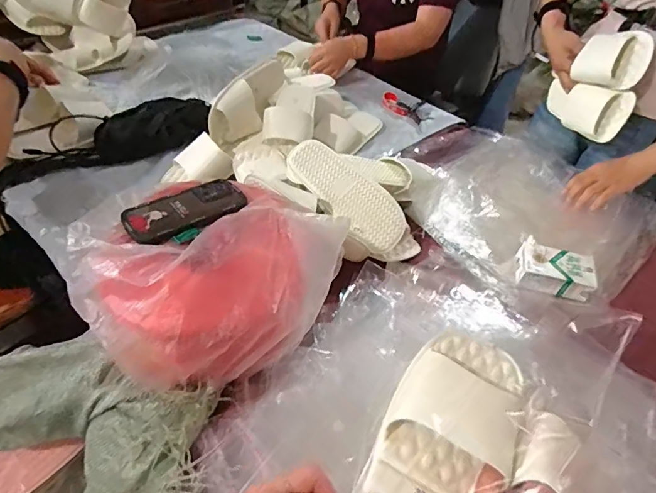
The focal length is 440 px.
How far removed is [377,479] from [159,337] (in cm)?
26.8

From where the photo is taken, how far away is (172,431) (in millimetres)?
487

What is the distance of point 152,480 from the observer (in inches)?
18.75

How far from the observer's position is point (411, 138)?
3.569 ft

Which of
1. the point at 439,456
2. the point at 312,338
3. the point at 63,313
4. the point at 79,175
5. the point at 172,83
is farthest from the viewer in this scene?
the point at 172,83

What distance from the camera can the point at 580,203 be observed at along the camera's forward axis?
0.890 metres

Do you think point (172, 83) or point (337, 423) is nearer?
point (337, 423)

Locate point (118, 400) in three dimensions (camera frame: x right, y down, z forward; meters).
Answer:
(-0.257, 0.188, 0.526)

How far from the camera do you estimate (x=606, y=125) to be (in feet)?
2.868

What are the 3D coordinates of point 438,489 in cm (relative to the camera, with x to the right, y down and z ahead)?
(9.8, 21.6, 39.2)

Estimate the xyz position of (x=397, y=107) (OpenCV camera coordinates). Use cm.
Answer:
(18.2, -36.8, 116.2)

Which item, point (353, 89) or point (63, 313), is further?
point (353, 89)

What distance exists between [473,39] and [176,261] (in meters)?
1.580

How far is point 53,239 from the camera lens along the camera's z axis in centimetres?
70.5

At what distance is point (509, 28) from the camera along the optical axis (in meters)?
1.520

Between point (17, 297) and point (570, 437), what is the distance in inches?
40.06

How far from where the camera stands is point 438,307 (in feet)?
2.132

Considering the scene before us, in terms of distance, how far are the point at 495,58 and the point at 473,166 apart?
952mm

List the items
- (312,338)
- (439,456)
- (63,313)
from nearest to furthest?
(439,456) < (312,338) < (63,313)

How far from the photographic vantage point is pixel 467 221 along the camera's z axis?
0.794 m

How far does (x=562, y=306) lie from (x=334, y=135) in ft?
1.830

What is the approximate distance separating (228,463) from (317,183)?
0.443 metres

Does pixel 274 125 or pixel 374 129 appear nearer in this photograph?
pixel 274 125
